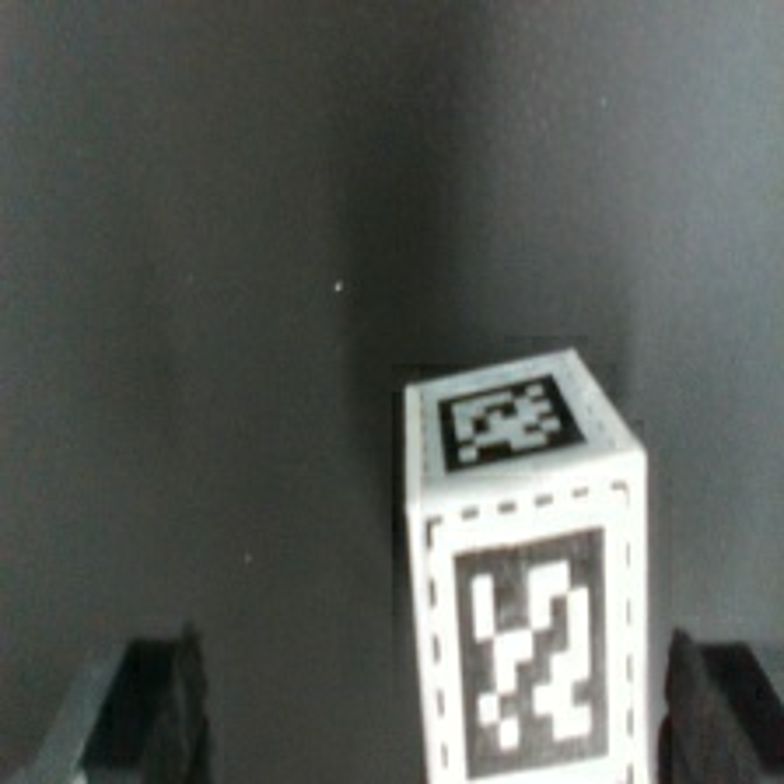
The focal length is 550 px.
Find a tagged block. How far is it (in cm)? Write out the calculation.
Location: (526, 484)
Endpoints: (414, 567), (645, 567)
Apparent span = 645 - 414 = 231 px
True span: about 3.0 cm
Distance = focal length * true span / apparent span = 550 * 3.0 / 231 = 7.1 cm
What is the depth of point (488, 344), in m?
0.099
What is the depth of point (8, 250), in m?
0.099
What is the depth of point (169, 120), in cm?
9.5
